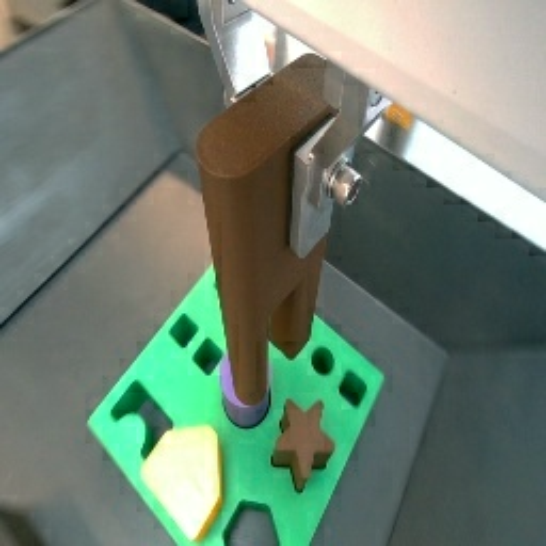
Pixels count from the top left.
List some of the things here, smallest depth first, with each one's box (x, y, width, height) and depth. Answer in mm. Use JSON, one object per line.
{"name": "yellow pentagon block", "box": [141, 427, 81, 113], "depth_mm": 279}
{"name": "brown star block", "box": [271, 399, 64, 94], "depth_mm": 291}
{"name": "purple cylinder", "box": [220, 354, 51, 75], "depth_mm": 319}
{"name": "green shape sorting board", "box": [90, 269, 294, 277], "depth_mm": 369}

